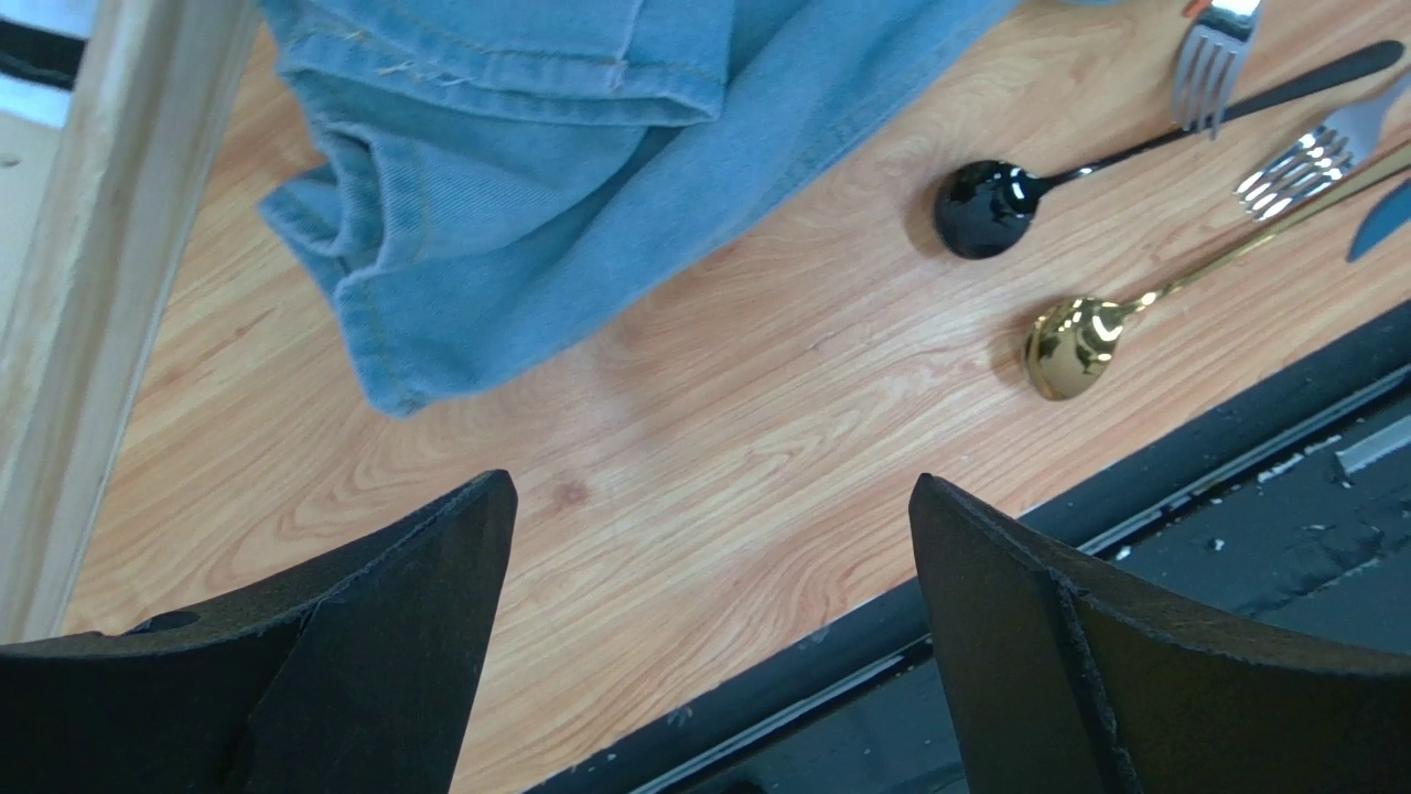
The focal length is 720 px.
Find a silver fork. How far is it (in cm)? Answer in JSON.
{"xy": [1221, 34], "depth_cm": 29.2}
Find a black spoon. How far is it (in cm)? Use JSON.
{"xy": [992, 191], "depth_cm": 28.4}
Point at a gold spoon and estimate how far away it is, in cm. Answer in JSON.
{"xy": [1070, 345], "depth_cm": 29.0}
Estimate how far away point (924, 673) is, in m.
0.341
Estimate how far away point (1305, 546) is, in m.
0.329
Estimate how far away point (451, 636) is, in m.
0.114
